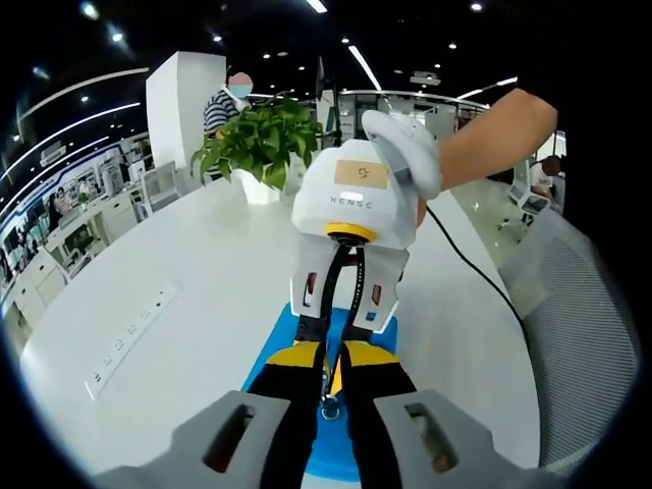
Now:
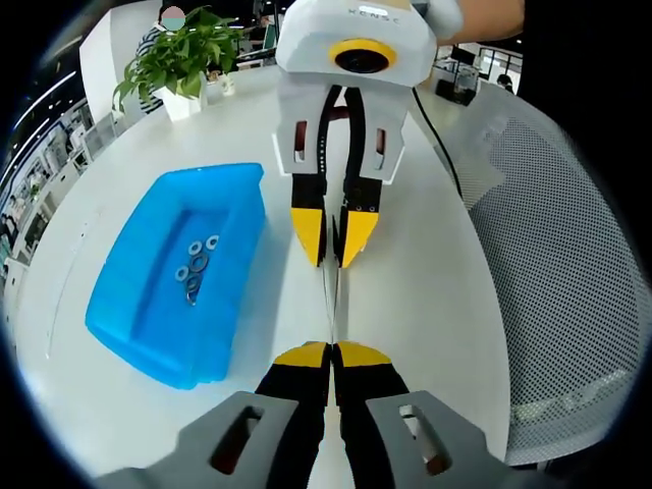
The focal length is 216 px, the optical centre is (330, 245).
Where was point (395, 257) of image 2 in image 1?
[476, 379]
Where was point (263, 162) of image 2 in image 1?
hidden
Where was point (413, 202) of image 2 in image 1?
[486, 332]
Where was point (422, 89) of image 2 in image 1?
hidden
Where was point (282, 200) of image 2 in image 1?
hidden
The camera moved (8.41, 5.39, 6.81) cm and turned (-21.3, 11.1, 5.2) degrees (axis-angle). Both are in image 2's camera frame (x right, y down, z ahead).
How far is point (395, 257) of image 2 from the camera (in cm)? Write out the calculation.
Same point in image 1: (476, 379)
Lens distortion: too large to triangulate
Depth by eye ≈ 17.3 cm
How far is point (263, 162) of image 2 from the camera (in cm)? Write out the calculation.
Same point in image 1: hidden, so can't triangulate
Depth by eye ≈ 25.6 cm
